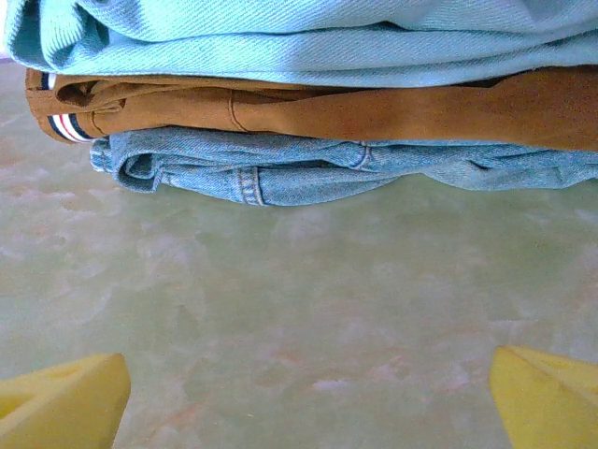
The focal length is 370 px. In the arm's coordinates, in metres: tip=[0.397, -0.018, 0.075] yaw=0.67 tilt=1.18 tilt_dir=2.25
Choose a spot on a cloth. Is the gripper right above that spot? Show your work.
Cloth: pixel (252, 168)
Where the gripper would land: (315, 430)
Offset right in the picture ≈ -0.029 m
Offset up in the picture ≈ 0.118 m
Picture right, in the arm's axes = (cos(yaw), sin(yaw)) = (cos(0.67), sin(0.67)) = (0.784, 0.621)
Picture up, in the arm's axes = (-sin(yaw), cos(yaw)) = (-0.621, 0.784)
Move = offset right × picture right + offset up × picture up = -0.029 × (0.784, 0.621) + 0.118 × (-0.621, 0.784) = (-0.096, 0.075) m
Target = tip + move = (0.397, -0.018) + (-0.096, 0.075) = (0.301, 0.057) m
Length of the move = √((-0.096)² + 0.075²) = 0.122 m
Lined up (within 0.02 m)? 0.122 ≥ 0.02, so no
